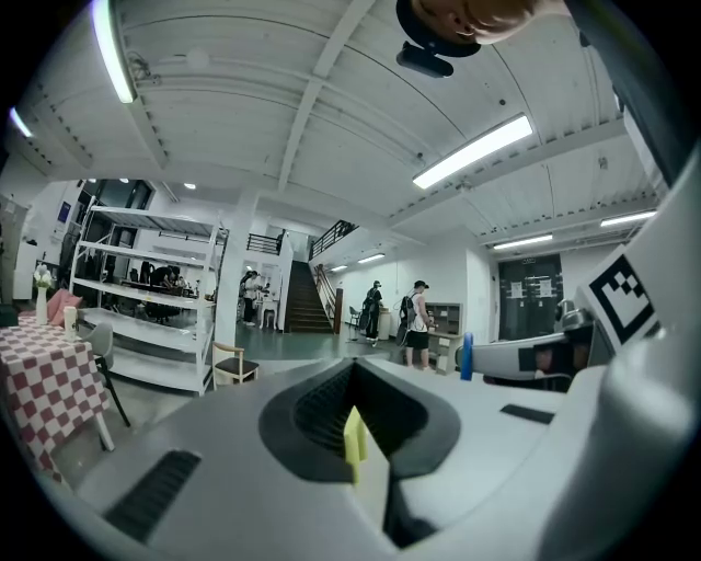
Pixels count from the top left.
**Range to point (286, 142)?**
1.47 m.

**Estimate the true distance between point (379, 273) and point (432, 365).**
2.95 m.

**What is the distance between the camera and point (213, 353)?**
1.27 m.

**Checking: how far is point (280, 149) from my camera right now?**
1.56 m.

**Give me the range from the camera to point (448, 161).**
1.14 m.

**Check which of point (471, 178) and point (432, 365) is farther from the camera.**
Point (432, 365).

**How much is the distance from point (471, 178) to point (280, 149)?**
2.37 m.

**What distance separates point (379, 273) from the camera?**
4.95 m.

